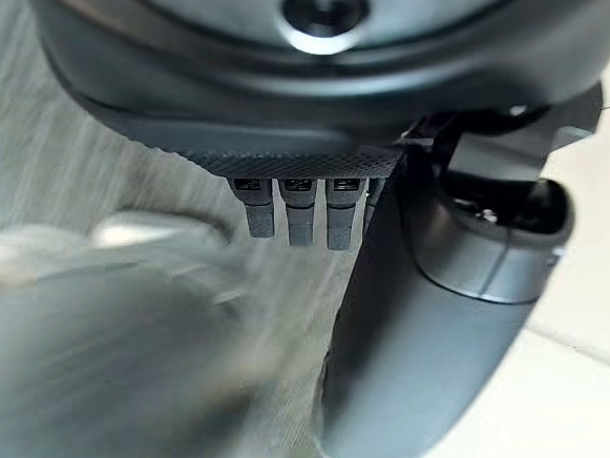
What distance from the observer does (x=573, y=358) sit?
416 mm

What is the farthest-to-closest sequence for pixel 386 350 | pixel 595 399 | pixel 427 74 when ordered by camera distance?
pixel 595 399
pixel 386 350
pixel 427 74

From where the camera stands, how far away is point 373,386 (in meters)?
0.076

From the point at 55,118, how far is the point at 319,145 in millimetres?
625

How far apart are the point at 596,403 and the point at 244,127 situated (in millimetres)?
550

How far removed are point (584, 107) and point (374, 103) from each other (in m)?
0.046

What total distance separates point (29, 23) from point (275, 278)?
56.0 cm

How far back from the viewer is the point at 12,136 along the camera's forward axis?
51.7cm

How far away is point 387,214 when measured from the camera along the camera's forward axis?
6.8 centimetres

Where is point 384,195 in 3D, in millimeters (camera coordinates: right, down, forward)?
(18, -7, 69)

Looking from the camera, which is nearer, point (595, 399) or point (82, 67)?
point (82, 67)

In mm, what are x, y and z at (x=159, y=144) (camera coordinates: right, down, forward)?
(-31, -18, 70)

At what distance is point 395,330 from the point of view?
2.69 inches

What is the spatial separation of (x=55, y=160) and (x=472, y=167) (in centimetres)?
64.8

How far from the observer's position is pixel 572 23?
0.136ft

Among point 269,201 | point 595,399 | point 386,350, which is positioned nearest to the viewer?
point 386,350

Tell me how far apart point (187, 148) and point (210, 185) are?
1.767 ft

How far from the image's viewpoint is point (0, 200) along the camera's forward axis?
52.7cm

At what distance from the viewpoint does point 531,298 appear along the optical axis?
6.0 centimetres

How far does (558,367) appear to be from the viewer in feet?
1.412

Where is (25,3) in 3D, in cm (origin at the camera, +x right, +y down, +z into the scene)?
(-41.4, -33.4, 49.3)

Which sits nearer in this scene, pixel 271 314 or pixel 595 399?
pixel 595 399
